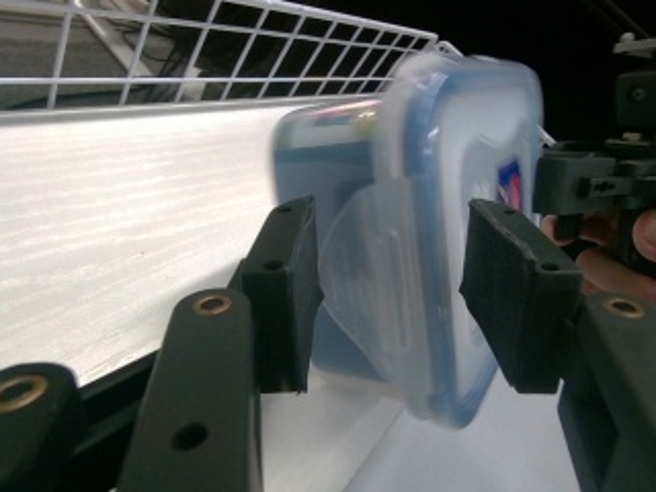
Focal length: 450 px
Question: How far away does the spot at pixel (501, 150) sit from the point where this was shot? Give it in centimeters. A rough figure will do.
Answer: 17 cm

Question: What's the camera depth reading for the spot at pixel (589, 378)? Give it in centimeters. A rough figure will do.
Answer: 7 cm

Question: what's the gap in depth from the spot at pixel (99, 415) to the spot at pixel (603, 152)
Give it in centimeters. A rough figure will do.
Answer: 17 cm

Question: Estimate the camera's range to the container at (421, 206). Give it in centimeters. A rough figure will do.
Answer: 13 cm

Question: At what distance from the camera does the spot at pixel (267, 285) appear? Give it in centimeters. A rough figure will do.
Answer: 8 cm

